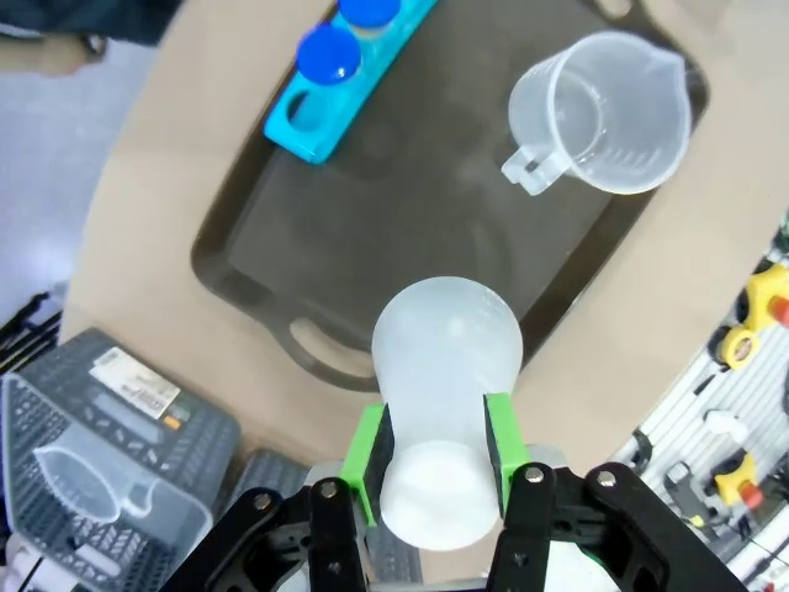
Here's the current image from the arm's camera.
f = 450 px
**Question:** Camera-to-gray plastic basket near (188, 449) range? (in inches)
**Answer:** 13.8 inches

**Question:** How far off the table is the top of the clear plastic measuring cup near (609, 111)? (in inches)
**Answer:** 4.8 inches

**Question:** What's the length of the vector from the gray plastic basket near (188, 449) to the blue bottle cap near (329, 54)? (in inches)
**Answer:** 13.0 inches

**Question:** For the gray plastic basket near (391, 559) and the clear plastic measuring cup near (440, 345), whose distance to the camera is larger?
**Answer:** the gray plastic basket

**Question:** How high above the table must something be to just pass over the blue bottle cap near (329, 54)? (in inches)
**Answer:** 4.7 inches

